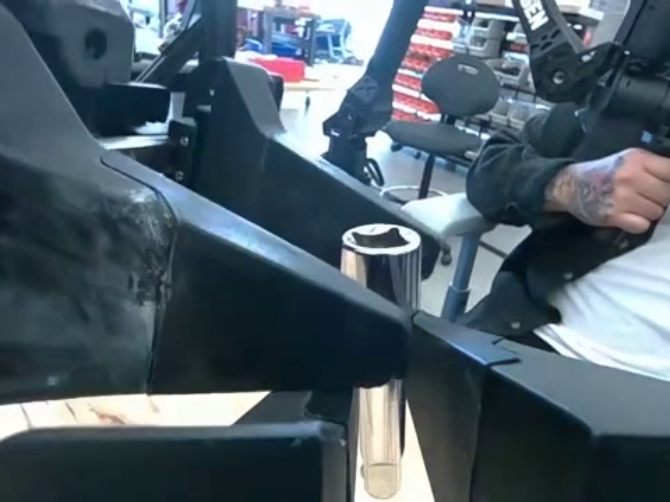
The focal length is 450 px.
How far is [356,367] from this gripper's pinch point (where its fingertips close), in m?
0.038

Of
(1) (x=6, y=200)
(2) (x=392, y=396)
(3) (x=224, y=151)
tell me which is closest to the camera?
(1) (x=6, y=200)

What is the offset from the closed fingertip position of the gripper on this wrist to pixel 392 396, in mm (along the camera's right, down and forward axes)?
(1, 15, 0)

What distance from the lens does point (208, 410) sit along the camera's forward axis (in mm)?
330

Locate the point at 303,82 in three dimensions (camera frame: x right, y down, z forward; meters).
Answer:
(-0.175, -0.945, 2.554)

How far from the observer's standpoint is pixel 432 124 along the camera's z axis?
2498 millimetres

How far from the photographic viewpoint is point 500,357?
0.205 feet

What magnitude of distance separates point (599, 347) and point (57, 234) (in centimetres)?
60.7

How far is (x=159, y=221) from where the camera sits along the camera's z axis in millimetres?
61

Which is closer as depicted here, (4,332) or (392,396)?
(4,332)

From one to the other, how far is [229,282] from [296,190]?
62 mm

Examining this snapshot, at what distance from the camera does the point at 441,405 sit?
7.6cm

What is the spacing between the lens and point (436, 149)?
7.510 feet

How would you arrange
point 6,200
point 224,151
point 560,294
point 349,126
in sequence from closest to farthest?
point 6,200 → point 224,151 → point 560,294 → point 349,126

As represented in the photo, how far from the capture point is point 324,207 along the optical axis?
12.0cm

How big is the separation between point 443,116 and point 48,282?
2.782m

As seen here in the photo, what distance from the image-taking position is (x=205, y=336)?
0.215 feet

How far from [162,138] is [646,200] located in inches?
18.56

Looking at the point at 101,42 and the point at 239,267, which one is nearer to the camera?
the point at 239,267

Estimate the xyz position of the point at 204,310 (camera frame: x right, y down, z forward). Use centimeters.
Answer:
(-1.8, 0.8, 6.4)

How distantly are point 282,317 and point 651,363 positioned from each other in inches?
22.91

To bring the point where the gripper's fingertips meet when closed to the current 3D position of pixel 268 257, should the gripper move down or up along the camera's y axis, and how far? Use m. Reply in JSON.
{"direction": "up", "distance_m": 0.019}

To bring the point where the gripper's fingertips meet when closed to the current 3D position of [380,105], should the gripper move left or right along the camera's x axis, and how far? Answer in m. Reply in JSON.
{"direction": "right", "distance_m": 0.057}

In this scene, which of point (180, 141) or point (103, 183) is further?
point (180, 141)

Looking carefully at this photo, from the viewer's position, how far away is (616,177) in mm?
448

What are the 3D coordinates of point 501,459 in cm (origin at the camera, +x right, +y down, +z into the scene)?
(2.0, 2.5, 5.3)
